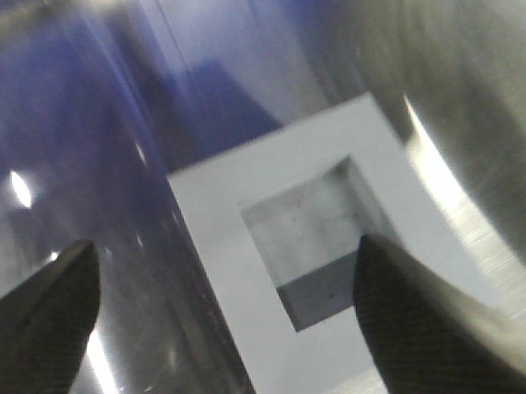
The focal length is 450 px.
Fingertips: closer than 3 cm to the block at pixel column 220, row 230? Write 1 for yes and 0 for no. 0
